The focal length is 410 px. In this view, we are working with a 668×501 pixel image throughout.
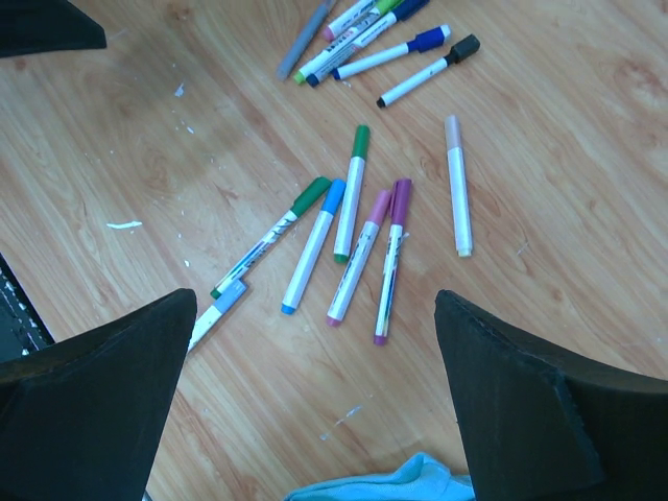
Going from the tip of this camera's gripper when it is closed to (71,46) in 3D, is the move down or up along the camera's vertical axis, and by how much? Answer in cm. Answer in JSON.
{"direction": "up", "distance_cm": 14.1}

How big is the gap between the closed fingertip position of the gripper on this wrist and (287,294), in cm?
19.5

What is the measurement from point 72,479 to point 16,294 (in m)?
0.376

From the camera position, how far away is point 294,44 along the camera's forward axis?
0.375m

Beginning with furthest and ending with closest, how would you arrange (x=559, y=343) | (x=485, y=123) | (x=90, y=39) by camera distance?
(x=485, y=123) > (x=559, y=343) > (x=90, y=39)

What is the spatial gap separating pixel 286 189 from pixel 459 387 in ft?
0.886

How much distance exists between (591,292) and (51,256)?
0.475m

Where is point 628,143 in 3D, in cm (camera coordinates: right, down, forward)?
(25.6, -9.0, 34.5)

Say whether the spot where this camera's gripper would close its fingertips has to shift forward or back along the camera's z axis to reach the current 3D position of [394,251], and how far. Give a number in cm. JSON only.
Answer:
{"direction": "forward", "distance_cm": 18.9}

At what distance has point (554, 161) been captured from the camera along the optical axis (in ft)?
1.142

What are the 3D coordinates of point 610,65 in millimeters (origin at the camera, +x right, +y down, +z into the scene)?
(247, -162, 356)

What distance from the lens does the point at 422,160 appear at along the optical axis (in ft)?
1.174

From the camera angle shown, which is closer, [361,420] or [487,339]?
[487,339]

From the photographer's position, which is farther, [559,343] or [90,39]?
[559,343]

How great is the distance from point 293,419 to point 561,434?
0.295m

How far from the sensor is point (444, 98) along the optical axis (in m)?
0.364

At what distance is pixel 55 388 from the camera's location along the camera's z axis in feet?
0.248

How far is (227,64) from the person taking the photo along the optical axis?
38.7 centimetres

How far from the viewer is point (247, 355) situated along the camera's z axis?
1.132 feet

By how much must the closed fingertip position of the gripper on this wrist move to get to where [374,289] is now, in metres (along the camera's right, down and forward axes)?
(0.043, 0.016, 0.195)

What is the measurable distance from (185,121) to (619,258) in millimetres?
400

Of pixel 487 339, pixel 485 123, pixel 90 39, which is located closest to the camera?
pixel 487 339

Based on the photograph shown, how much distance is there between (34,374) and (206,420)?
0.297m

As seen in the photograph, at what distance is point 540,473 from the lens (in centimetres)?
7.8

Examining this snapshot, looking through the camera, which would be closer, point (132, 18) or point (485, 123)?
point (485, 123)

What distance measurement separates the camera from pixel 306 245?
349 millimetres

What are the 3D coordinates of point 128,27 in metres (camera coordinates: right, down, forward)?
(-0.202, -0.220, 0.402)
